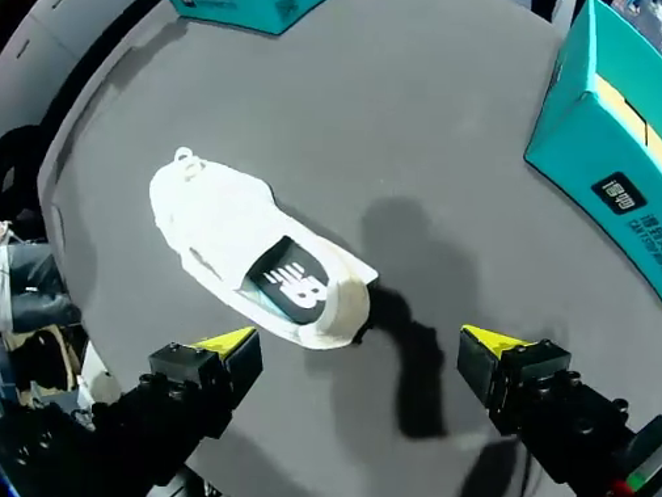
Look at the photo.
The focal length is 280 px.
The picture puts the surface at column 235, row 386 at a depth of 3.7 in.
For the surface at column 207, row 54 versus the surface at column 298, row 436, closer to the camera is the surface at column 298, row 436.
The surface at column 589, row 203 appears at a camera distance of 8.4 in.
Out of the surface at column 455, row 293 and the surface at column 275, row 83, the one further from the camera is the surface at column 275, row 83.
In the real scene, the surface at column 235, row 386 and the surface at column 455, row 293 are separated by 9.0 in, point to point.
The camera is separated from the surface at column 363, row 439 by 9.8 in.
